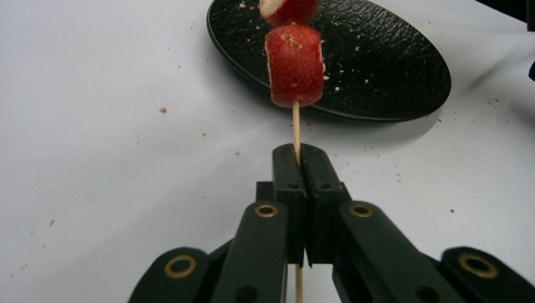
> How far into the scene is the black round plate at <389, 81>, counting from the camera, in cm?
22.4 cm.
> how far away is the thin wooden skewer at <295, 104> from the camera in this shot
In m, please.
0.100 m.
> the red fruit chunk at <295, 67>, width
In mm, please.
18 mm.
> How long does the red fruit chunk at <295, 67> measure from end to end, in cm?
2.8 cm.
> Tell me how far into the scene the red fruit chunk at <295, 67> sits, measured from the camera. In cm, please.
9.1 cm.
